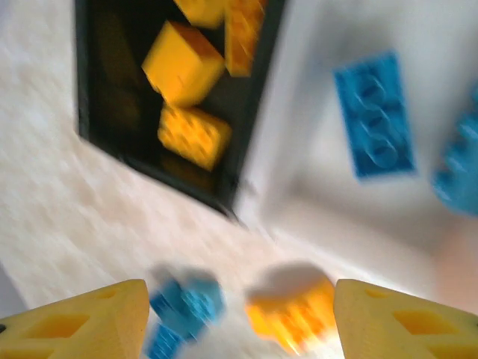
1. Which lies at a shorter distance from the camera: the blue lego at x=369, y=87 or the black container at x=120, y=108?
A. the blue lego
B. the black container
A. the blue lego
